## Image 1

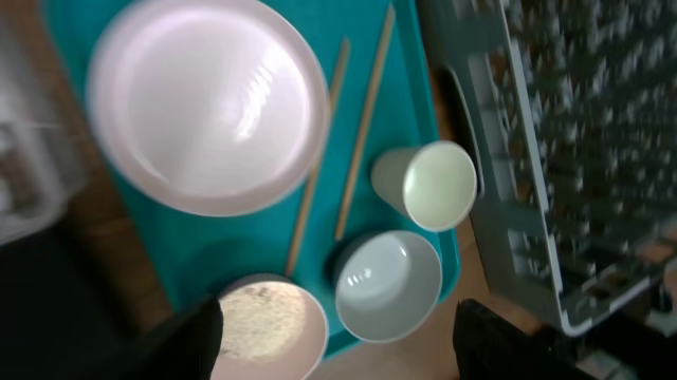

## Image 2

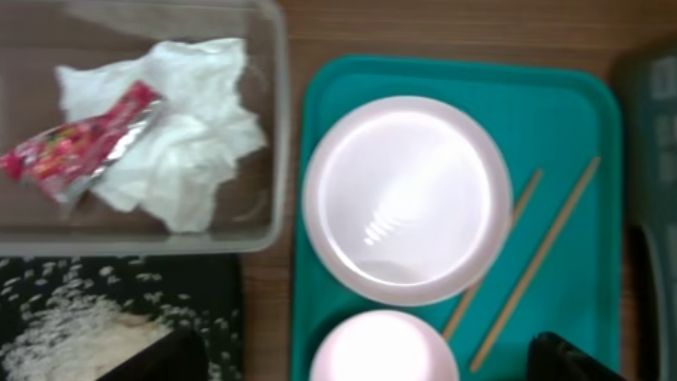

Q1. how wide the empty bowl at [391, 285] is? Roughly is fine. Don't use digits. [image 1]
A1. Twelve centimetres.

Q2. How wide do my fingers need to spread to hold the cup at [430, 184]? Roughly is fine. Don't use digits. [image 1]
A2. Nine centimetres.

